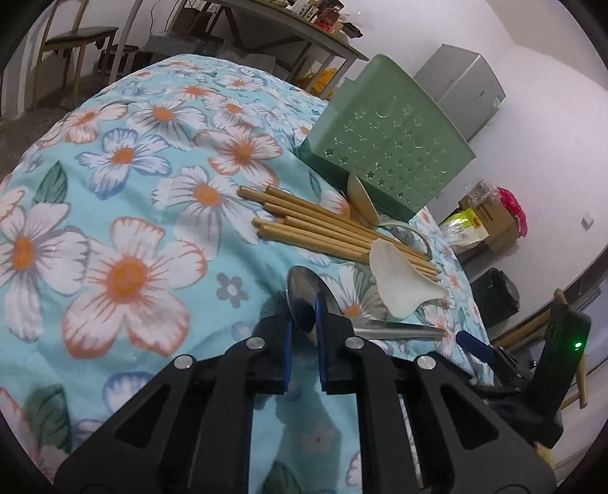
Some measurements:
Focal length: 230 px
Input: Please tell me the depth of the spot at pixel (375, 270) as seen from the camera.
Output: 15.9 cm
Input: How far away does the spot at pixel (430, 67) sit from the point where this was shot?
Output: 156.9 cm
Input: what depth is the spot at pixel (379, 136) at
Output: 20.7 cm
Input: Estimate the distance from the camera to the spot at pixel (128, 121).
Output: 11.4 cm
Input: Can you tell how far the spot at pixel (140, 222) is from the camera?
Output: 9.1 cm
